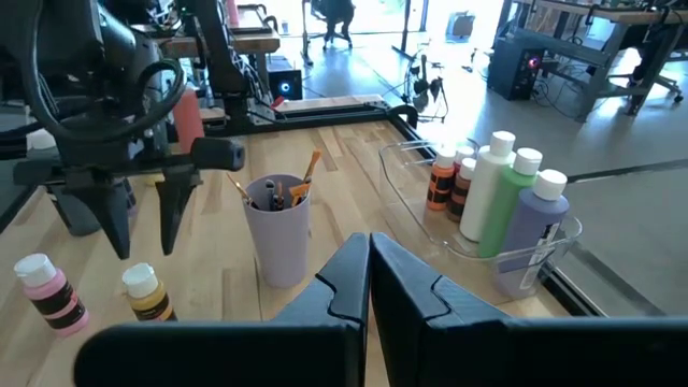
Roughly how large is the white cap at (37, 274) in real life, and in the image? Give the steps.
True size ≈ 3.2 cm
Opposite edges: (26, 257), (44, 284)
Apparent size = sqrt((44 - 26)^2 + (284 - 257)^2) = 32 px
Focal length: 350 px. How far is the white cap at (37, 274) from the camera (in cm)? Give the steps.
Depth = focal length * true size / apparent size = 350 * 3.2 / 32 = 35.0 cm
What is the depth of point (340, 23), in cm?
430.7
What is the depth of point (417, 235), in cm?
52.8
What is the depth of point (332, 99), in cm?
97.2
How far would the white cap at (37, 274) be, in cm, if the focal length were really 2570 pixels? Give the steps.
Depth = focal length * true size / apparent size = 2570 * 3.2 / 32 = 257.0 cm
